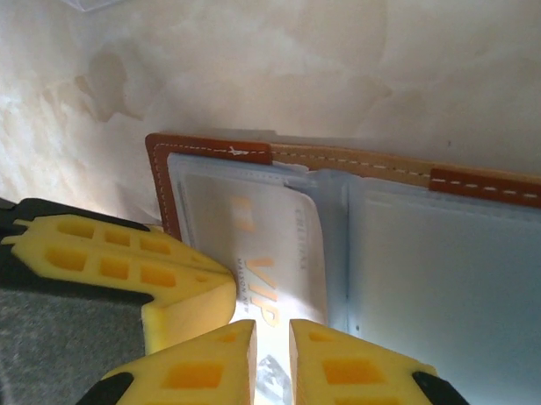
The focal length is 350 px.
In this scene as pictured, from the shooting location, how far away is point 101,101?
14.5cm

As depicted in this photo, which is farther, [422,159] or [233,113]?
[233,113]

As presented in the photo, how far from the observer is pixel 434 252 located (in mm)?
81

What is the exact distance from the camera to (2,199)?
10.3 cm

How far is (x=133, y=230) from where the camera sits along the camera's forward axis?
11.8 centimetres

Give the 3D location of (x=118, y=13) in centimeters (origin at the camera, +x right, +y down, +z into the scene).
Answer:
(-5.3, -6.5, 11.9)

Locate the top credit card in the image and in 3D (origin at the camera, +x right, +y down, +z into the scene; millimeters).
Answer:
(276, 245), at (2, 13, 100)

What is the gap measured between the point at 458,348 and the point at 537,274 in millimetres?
27

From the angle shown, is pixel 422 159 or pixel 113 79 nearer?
pixel 422 159

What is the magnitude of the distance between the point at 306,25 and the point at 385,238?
5.5 centimetres

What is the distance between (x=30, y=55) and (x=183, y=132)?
0.351 ft

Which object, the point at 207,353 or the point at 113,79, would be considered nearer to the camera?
the point at 207,353

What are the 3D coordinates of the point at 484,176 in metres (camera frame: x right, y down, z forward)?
(0.044, -0.005, 0.071)

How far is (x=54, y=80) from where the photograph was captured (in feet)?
0.53

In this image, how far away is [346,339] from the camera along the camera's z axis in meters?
0.08

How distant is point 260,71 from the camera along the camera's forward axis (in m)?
0.09

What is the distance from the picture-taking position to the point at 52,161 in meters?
0.20

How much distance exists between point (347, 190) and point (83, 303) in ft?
0.22
